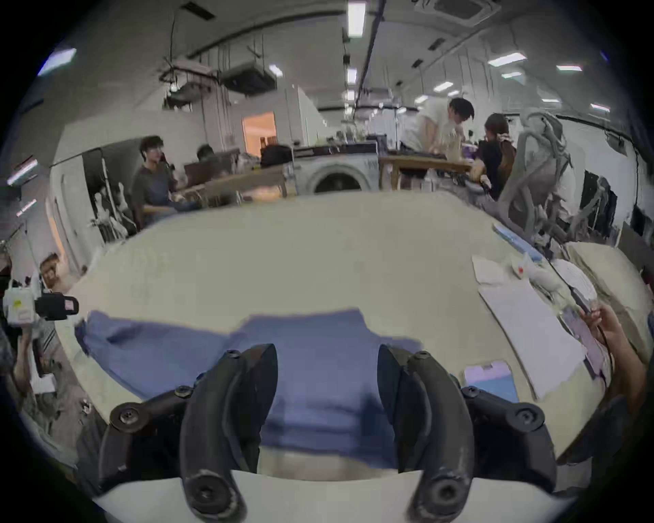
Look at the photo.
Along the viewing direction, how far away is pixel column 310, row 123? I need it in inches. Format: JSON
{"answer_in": 227.8}
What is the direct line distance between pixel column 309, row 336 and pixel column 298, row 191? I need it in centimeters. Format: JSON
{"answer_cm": 125.9}
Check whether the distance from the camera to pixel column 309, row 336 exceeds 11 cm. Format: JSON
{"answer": true}
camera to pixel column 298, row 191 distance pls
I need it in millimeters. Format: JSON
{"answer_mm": 1332}
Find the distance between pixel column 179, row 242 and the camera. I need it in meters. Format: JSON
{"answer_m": 0.636}
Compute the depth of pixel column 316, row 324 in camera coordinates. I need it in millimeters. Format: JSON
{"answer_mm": 261}
